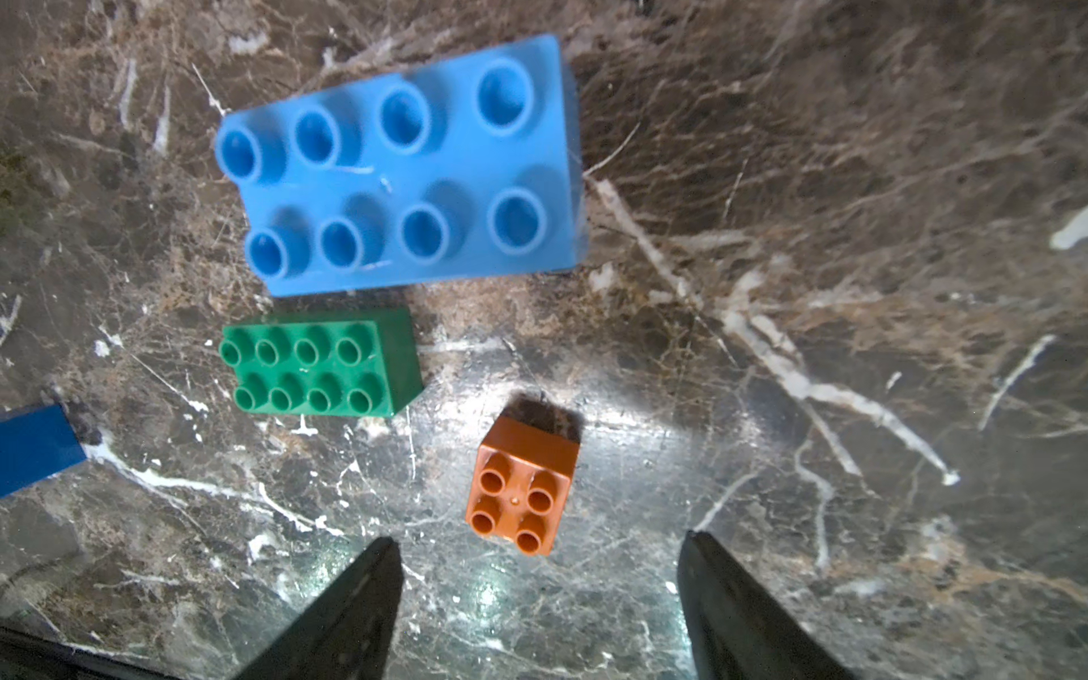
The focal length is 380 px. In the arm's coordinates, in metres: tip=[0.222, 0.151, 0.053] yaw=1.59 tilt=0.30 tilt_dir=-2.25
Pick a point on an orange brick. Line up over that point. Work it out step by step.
Orange brick: at (522, 491)
Where the gripper would land: (564, 484)
Offset right in the image ≈ -0.014 m
Offset up in the image ≈ -0.005 m
Image right, in the arm's axes = (cos(yaw), sin(yaw)) = (cos(1.59), sin(1.59)) = (-0.019, 1.000)
Image up, in the arm's axes = (-sin(yaw), cos(yaw)) = (-1.000, -0.019)
Move = offset right × image right + offset up × image up = -0.014 × (-0.019, 1.000) + (-0.005) × (-1.000, -0.019) = (0.005, -0.014) m
New position = tip + move = (0.222, 0.151) + (0.005, -0.014) = (0.227, 0.137) m
Length of the move = √(0.005² + (-0.014)²) = 0.015 m
Lined up to begin with (within 0.02 m)? 0.015 < 0.02, so yes
